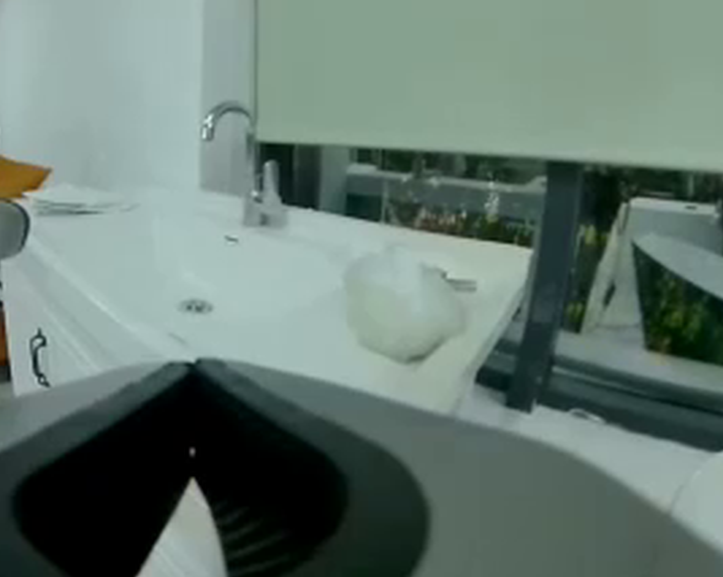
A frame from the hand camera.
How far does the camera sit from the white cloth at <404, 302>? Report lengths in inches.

17.0 inches.

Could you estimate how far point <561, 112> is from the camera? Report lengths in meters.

Its depth is about 0.698 meters.

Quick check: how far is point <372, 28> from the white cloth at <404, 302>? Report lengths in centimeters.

Around 67.1 centimeters.

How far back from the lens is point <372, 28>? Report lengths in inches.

It's roughly 31.5 inches from the lens.

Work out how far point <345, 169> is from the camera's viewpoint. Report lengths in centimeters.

Estimated at 146.6 centimeters.

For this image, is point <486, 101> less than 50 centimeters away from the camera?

No

